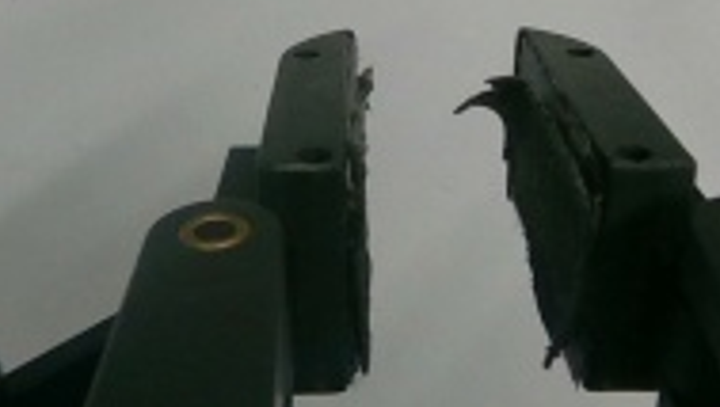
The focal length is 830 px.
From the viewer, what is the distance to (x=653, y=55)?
19.4 centimetres

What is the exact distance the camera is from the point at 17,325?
0.14 meters

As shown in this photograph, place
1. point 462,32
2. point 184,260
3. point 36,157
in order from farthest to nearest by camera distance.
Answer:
point 462,32 → point 36,157 → point 184,260

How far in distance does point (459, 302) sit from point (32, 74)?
0.09m

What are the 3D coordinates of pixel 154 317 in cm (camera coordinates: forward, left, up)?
(6.7, 1.6, -0.9)

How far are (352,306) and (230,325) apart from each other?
0.067 ft

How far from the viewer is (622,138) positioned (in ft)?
0.27

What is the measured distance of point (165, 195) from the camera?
0.498ft

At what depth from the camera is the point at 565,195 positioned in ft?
0.29

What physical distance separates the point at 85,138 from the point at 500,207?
8.2 centimetres

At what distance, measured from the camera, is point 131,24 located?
6.32 inches

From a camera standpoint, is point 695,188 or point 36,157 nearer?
point 695,188

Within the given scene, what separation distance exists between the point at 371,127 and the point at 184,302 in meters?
0.10

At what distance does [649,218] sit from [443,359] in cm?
8.2

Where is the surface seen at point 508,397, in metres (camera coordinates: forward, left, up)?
(0.158, -0.028, -0.036)

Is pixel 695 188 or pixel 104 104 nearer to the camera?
pixel 695 188

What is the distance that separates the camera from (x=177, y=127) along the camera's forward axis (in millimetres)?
156

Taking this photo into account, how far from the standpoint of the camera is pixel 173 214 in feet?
0.26

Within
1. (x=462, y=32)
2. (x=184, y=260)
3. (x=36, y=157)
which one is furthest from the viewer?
(x=462, y=32)

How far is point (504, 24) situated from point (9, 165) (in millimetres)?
108

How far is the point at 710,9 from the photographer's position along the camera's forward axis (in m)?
0.20

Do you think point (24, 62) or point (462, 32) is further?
point (462, 32)

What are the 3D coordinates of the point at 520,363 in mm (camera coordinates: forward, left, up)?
(160, -30, -30)
